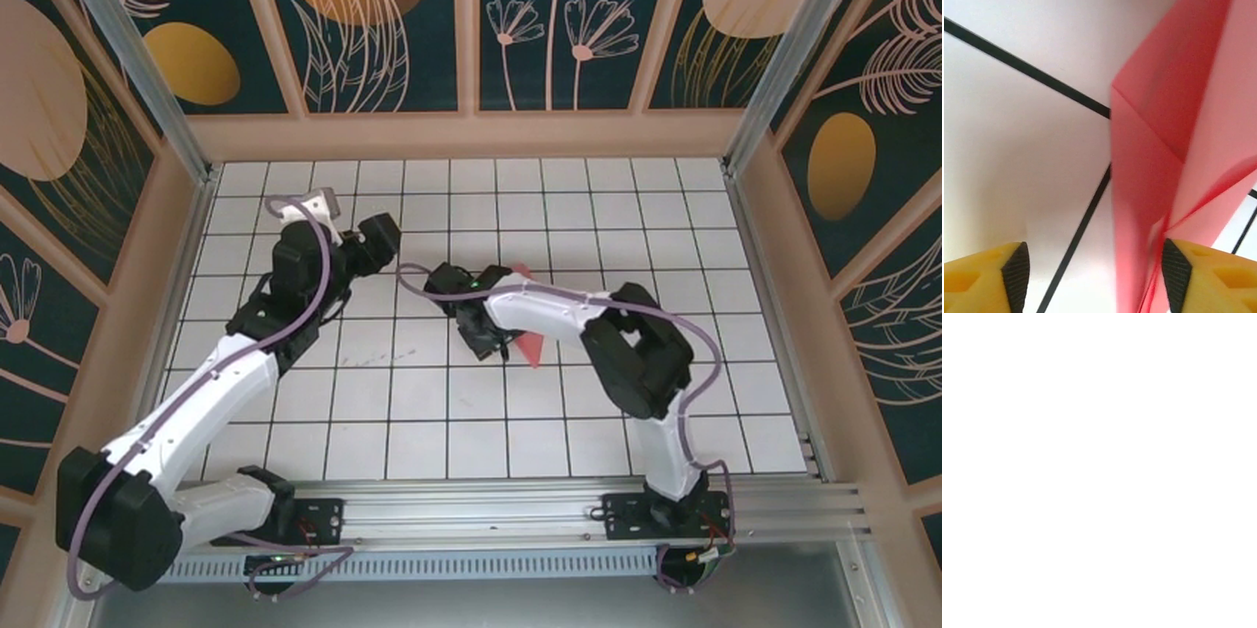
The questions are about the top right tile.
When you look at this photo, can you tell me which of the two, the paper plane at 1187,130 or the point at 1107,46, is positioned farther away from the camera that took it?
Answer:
Looks like the paper plane at 1187,130.
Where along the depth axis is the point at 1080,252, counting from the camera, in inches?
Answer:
5 inches from the camera.
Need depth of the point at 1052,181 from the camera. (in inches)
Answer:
Approximately 4 inches.
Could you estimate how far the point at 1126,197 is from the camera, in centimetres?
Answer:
I'd say 12 centimetres.
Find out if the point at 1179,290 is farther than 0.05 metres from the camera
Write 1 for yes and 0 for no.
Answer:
1
